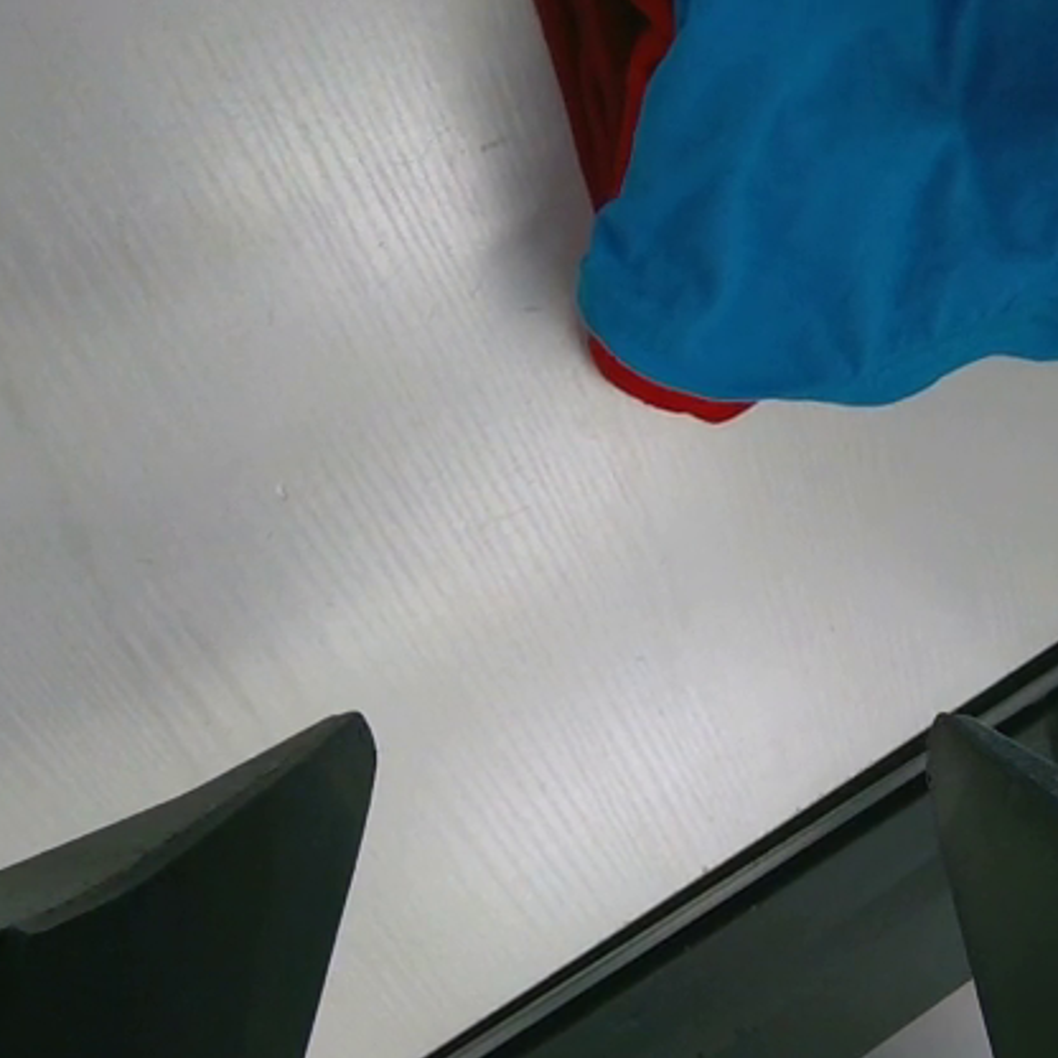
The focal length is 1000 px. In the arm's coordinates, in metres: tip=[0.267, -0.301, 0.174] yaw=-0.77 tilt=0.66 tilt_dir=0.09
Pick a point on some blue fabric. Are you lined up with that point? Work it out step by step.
Blue fabric: at (873, 199)
Where the gripper would land if lowered straight down: (397, 484)
Offset right in the image ~ 0.108 m
Offset up in the image ~ 0.074 m
Image right, in the arm's axes = (cos(yaw), sin(yaw)) = (cos(-0.77), sin(-0.77)) = (0.718, -0.696)
Image up, in the arm's axes = (-sin(yaw), cos(yaw)) = (0.696, 0.718)
Move = offset right * image right + offset up * image up = 0.108 * (0.718, -0.696) + 0.074 * (0.696, 0.718) = (0.129, -0.022) m
New position = tip + move = (0.267, -0.301) + (0.129, -0.022) = (0.396, -0.323) m
Distance to move = sqrt(0.129**2 + (-0.022)**2) = 0.131 m
Lined up (within 0.02 m)? 0.131 >= 0.02, so no
